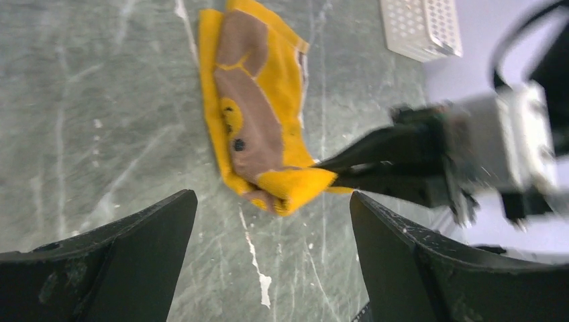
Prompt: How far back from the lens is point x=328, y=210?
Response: It's 39.3 centimeters away.

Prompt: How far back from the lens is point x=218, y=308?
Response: It's 26.9 centimeters away.

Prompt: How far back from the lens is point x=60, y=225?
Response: It's 19.6 centimeters away.

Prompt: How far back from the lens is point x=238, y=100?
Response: It's 27.6 centimeters away.

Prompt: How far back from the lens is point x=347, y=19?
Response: It's 47.9 centimeters away.

